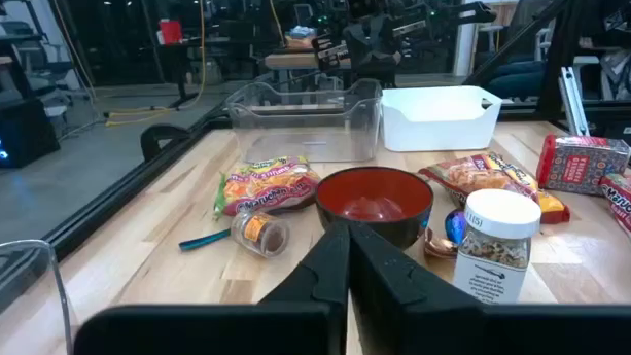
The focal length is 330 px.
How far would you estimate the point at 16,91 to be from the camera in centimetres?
322.4

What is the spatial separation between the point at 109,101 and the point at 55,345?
17.413ft

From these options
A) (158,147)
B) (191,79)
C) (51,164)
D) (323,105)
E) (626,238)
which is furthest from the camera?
(191,79)

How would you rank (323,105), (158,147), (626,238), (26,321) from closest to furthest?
(26,321) < (626,238) < (323,105) < (158,147)

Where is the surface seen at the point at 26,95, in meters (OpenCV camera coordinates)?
(-2.822, -0.803, 3.259)

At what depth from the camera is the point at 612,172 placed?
398 mm

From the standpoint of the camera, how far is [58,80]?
436.0 cm

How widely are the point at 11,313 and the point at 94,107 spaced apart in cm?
497.9

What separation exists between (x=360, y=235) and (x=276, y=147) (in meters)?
0.463

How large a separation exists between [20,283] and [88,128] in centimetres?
436.9

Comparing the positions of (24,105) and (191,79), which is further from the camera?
(191,79)

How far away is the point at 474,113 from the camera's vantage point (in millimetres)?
633

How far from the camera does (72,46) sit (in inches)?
176.42

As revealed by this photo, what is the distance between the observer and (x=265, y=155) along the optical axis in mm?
557

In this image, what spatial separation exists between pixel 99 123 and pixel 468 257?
476.2 centimetres

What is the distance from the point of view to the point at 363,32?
0.500 meters

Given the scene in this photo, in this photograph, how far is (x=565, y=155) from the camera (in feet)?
1.354

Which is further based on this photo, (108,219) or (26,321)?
(108,219)

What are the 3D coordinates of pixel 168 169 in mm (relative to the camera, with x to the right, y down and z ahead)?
(-255, -14, 579)

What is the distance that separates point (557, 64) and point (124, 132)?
4.088m

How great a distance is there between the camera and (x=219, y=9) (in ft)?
14.514

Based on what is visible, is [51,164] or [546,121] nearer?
[546,121]

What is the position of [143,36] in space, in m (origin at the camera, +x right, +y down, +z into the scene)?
(-2.448, -2.008, 4.748)
